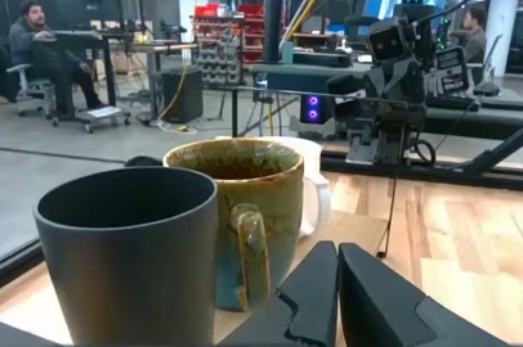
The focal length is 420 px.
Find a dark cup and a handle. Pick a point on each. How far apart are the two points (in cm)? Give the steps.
Dark cup: pixel (155, 310), depth ≈ 18.9 cm
Handle: pixel (246, 216), depth ≈ 26.2 cm
Difference in the image plane ≈ 4.9 cm
Depth difference = 26.2 − 18.9 = 7.3 cm
Straight-line distance = √(difference in the image plane² + depth difference²) = √(4.9² + 7.3²) = 8.8 cm
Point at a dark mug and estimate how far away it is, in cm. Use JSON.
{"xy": [254, 167], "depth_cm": 36.2}
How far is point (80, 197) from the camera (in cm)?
22.0
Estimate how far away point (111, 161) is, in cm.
326.7
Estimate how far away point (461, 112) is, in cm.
104.1
